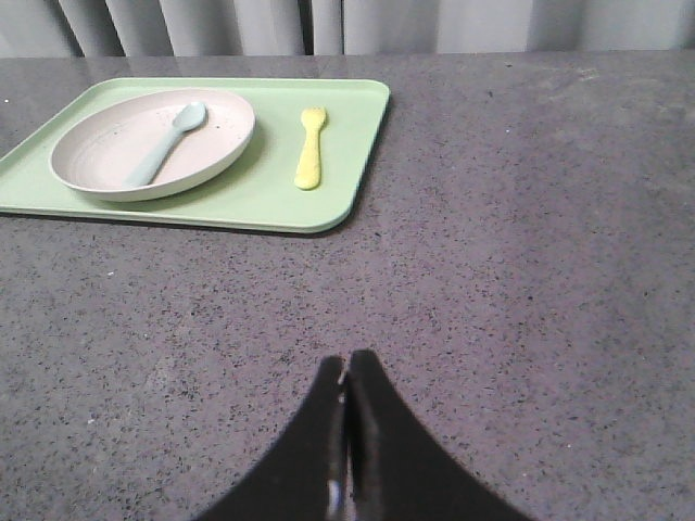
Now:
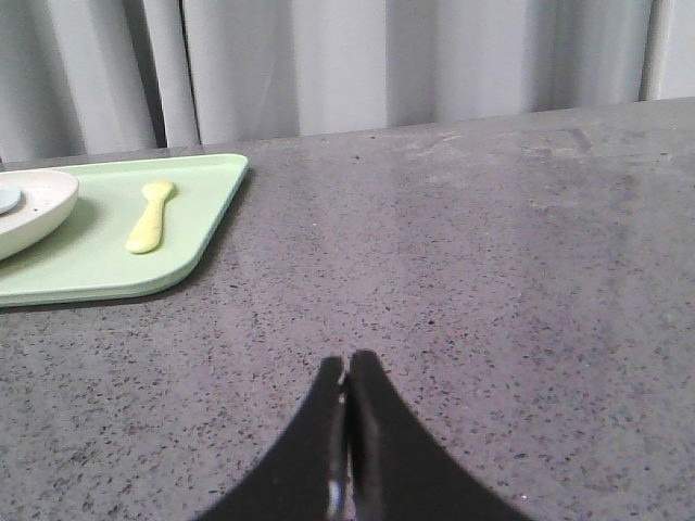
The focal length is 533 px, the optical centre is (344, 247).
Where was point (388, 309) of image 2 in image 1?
[497, 279]
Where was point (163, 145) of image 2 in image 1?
[310, 52]
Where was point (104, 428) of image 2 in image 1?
[298, 341]
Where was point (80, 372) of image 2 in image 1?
[275, 294]
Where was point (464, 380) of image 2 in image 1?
[546, 353]
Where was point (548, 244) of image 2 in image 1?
[648, 234]
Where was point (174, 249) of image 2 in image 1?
[331, 189]
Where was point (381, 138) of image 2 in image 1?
[517, 68]
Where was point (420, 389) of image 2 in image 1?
[512, 354]
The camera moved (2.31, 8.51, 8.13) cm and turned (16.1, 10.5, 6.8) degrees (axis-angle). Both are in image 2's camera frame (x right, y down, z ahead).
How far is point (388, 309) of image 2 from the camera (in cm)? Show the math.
Same point in image 1: (497, 279)
Lens distortion: small
Without the rotation = (497, 279) rotated by (-16.1, -10.5, -6.8) degrees = (412, 419)
Parallax in y = 419 − 309 = 110 px
Pixels from centre = 419 − 247 = 172 px
Depth = (focal length × move down − pixels from centre × move ahead) ÷ parallax = (533 × 8.51 − 172 × 8.13) ÷ 110 = (4535.83 − 1398.36) ÷ 110 = 3137.47 ÷ 110 = 28.5 cm
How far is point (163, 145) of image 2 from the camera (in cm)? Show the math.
Same point in image 1: (310, 52)
Lens distortion: small
Without the rotation = (310, 52) rotated by (-16.1, -10.5, -6.8) degrees = (200, 217)
Parallax in y = 217 − 145 = 72 px
Pixels from centre = 217 − 247 = -30 px
Depth = (focal length × move down − pixels from centre × move ahead) ÷ parallax = (533 × 8.51 − (-30) × 8.13) ÷ 72 = (4535.83 − (-243.9)) ÷ 72 = 4779.73 ÷ 72 = 66.4 cm
